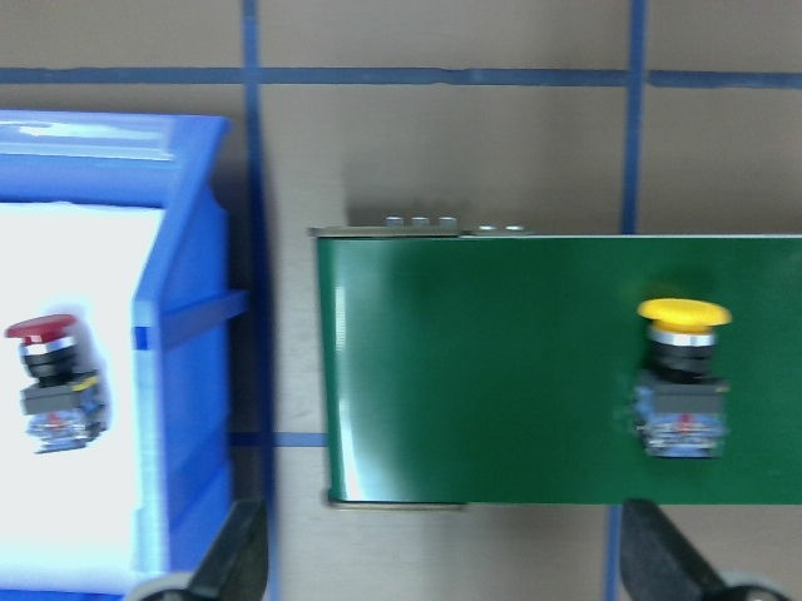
Relative to my fingers, the blue bin at (77, 157) is on my left.
The remaining forward travel before the fingers are even with the blue bin at (77, 157) is 16.6 centimetres.
From the fingertips, the distance to the yellow button at (683, 316) comes to 19.3 centimetres.
Seen from the wrist camera, the blue bin at (77, 157) sits off the gripper axis vertically, at 11.8 centimetres up.
